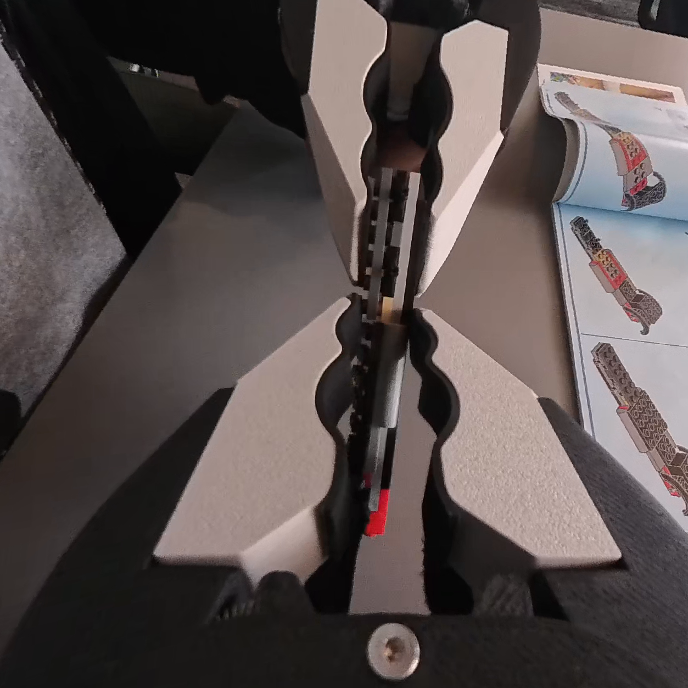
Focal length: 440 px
1. The grey table at [221, 231] is further than the surface at [461, 203] by how much, in cm? Digits only.
11.6
2. How do the surface at [345, 311] and the instruction booklet at [677, 334] compare, which is closer to the camera?
surface at [345, 311]
3. Tell me the distance between the grey table at [221, 231] and the instruction booklet at [677, 334]. Use cm. Digits only.
26.3
4. what depth is the surface at [659, 280] at
Use cm. Digits only.
24.3
5. Which sits closer to the camera, the surface at [634, 126] or the surface at [565, 287], in this frame?
surface at [565, 287]
6. Say how far the surface at [129, 509] is from the surface at [461, 203]. Use cm. Digits only.
12.7
7. How far from the camera would you say the surface at [129, 509] is, in cm? Digits only.
7.4
8. The surface at [558, 102] is how far from the camera, in cm? Digits only.
32.7
